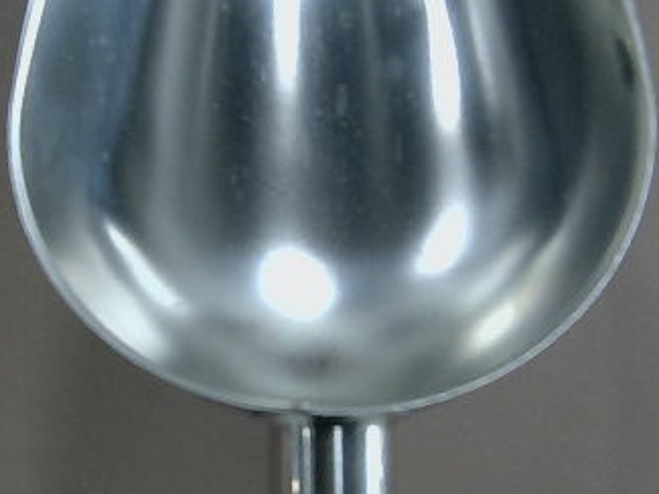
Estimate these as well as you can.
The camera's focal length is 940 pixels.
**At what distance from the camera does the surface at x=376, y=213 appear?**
I'd say 16.4 cm.

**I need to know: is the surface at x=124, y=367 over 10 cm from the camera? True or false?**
True.

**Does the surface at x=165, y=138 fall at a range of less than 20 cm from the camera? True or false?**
True.

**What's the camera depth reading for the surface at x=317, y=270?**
The camera is 16.0 cm from the surface at x=317, y=270.

